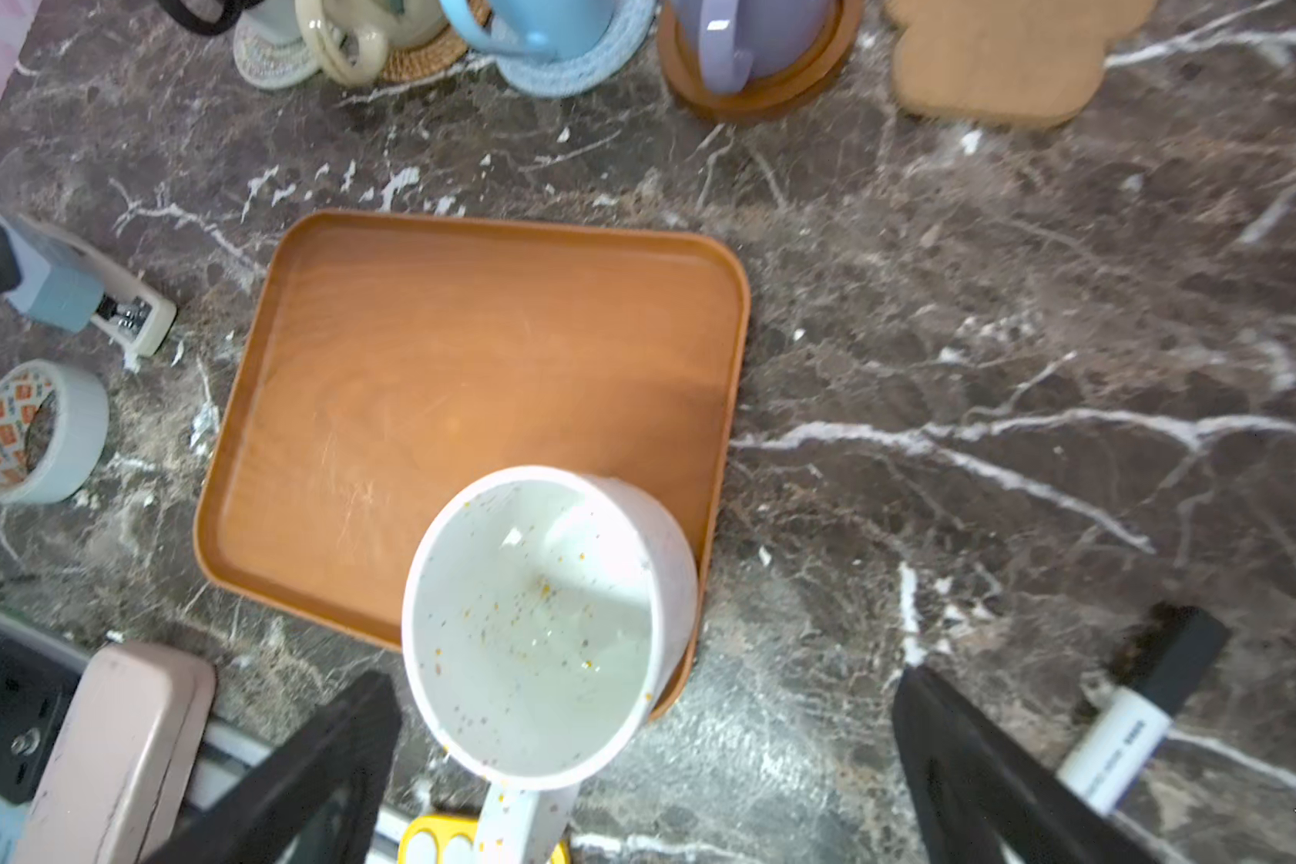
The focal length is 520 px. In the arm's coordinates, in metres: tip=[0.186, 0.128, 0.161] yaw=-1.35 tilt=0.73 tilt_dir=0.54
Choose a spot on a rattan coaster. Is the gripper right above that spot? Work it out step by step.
Rattan coaster: pixel (412, 62)
Spot straight below the gripper: (724, 592)
Offset right in the picture ≈ -0.196 m
Offset up in the picture ≈ 0.313 m
Picture right, in the arm's axes = (cos(yaw), sin(yaw)) = (cos(-1.35), sin(-1.35)) = (0.219, -0.976)
Picture up, in the arm's axes = (-sin(yaw), cos(yaw)) = (0.976, 0.219)
Move = offset right × picture right + offset up × picture up = -0.196 × (0.219, -0.976) + 0.313 × (0.976, 0.219) = (0.263, 0.260) m
Target = tip + move = (0.186, 0.128) + (0.263, 0.260) = (0.449, 0.388) m
Distance to move = √(0.263² + 0.260²) = 0.370 m
Lined up (within 0.02 m)? 0.370 ≥ 0.02, so no
